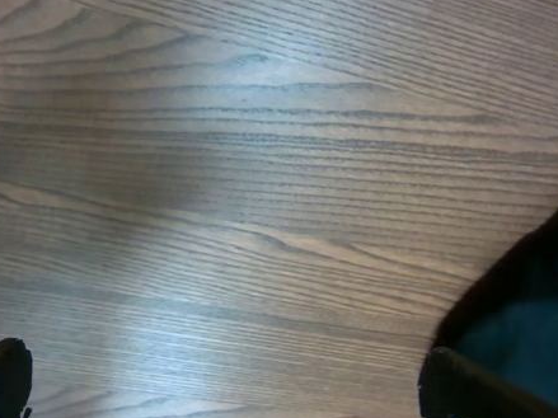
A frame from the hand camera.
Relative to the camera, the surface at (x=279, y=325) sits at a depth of 344 mm.
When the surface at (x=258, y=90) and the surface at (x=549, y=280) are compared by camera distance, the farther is the surface at (x=549, y=280).
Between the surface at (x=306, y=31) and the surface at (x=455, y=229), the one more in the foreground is the surface at (x=306, y=31).
